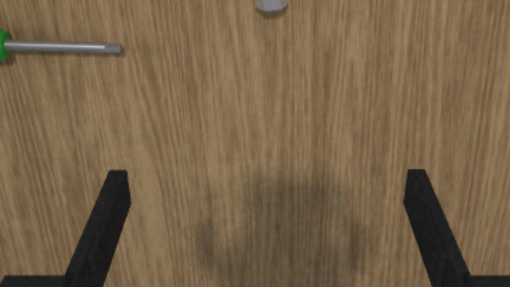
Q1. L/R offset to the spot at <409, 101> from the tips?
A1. Right 106 mm.

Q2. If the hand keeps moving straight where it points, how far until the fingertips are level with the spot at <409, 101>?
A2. Around 230 mm.

